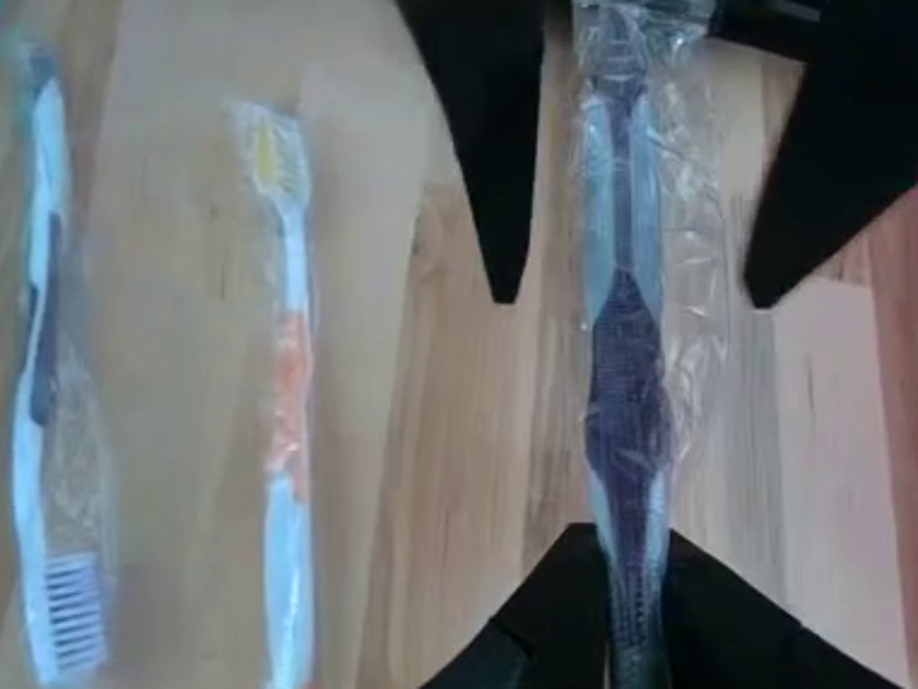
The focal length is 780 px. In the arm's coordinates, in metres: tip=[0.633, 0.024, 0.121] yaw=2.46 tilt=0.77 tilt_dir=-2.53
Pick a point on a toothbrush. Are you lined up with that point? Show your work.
Toothbrush: pixel (59, 555)
Going straight down, the gripper lands at: (473, 644)
Error right in the image ≈ -0.106 m
Error up in the image ≈ 0.017 m
Image right, in the arm's axes = (cos(yaw), sin(yaw)) = (cos(2.46), sin(2.46)) = (-0.777, 0.630)
Image up, in the arm's axes = (-sin(yaw), cos(yaw)) = (-0.630, -0.777)
Move = error right * image right + error up * image up = -0.106 * (-0.777, 0.630) + 0.017 * (-0.630, -0.777) = (0.072, -0.080) m
Target = tip + move = (0.633, 0.024) + (0.072, -0.080) = (0.705, -0.056) m
Distance to move = sqrt(0.072^2 + (-0.080)^2) = 0.108 m
Lined up (within 0.02 m)? 0.108 >= 0.02, so no
